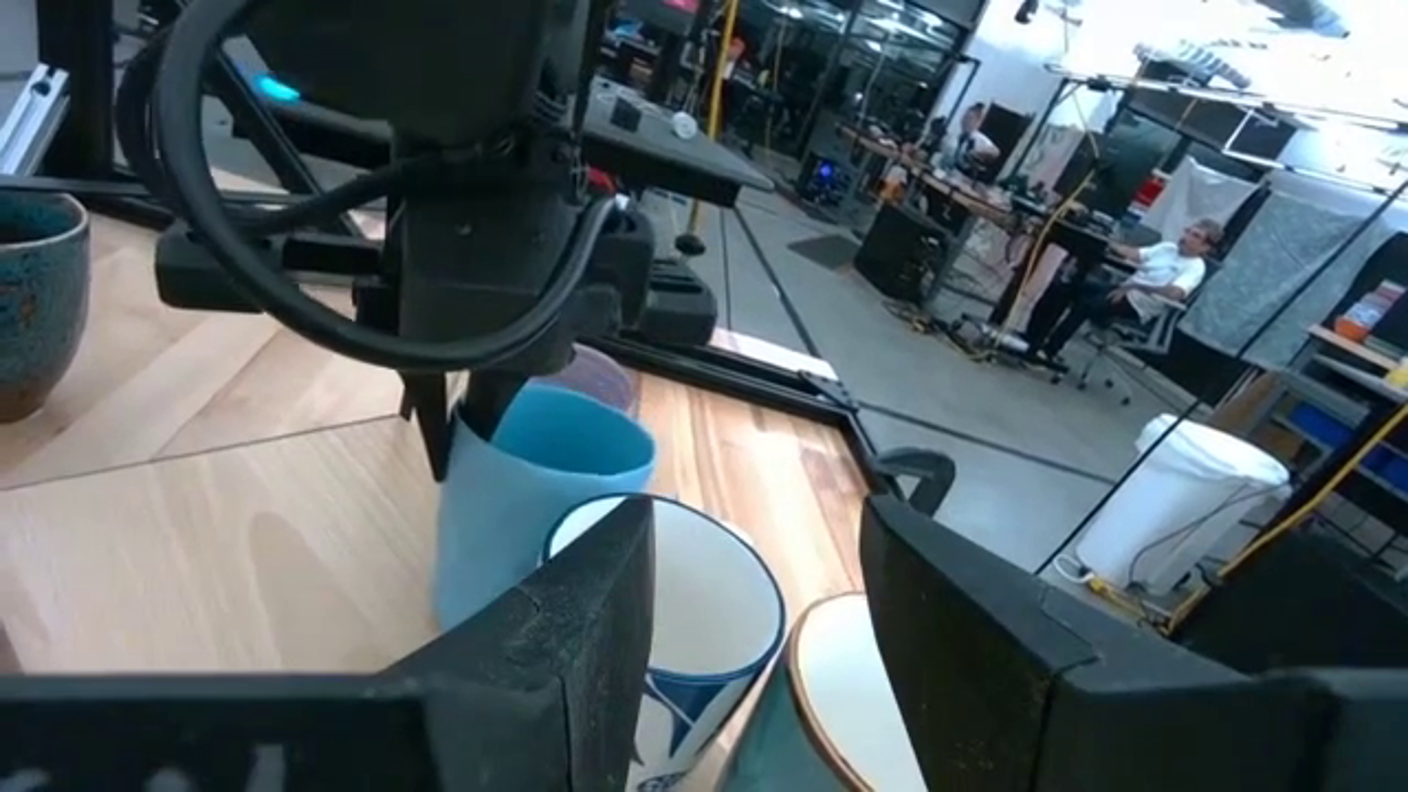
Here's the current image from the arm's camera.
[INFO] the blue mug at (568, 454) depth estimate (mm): 341
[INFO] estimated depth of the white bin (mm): 2298
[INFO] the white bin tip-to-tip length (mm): 664
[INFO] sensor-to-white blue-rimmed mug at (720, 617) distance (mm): 244
